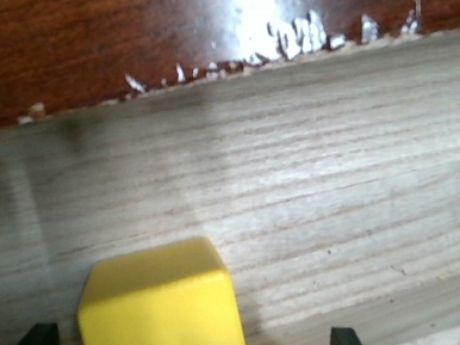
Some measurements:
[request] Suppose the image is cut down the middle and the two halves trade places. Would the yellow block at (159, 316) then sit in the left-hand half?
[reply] no
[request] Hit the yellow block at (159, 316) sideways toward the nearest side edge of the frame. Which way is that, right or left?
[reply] left
